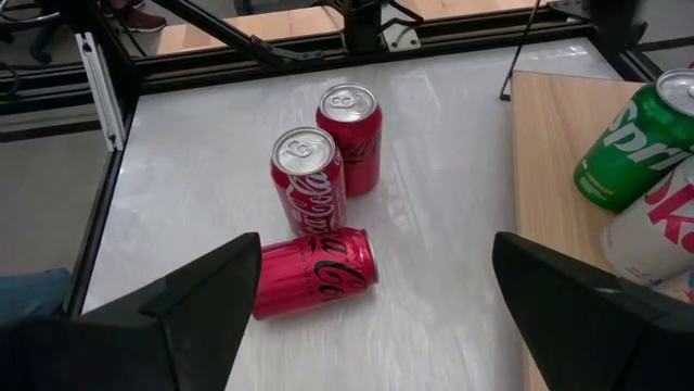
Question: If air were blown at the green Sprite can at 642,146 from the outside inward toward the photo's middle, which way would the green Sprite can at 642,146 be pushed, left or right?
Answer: left

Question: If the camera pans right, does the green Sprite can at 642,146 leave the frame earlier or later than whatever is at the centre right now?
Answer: later

